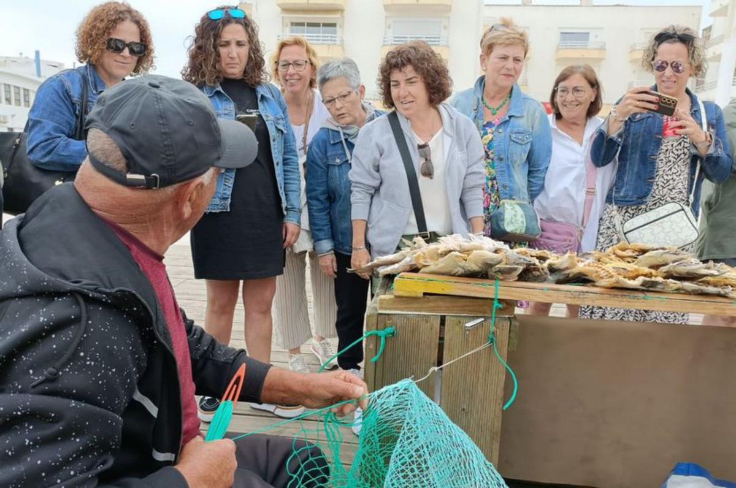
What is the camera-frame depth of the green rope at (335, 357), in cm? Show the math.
Edges: (329, 369), (390, 327)
Physical size across the view ≈ 20.3 cm
Size in pixels = sqrt((390 - 329)^2 + (369 - 327)^2) = 74 px
Focal length ≈ 580 px
Distance = focal length * physical size / size in pixels = 580 * 20.3 / 74 = 159.1 cm
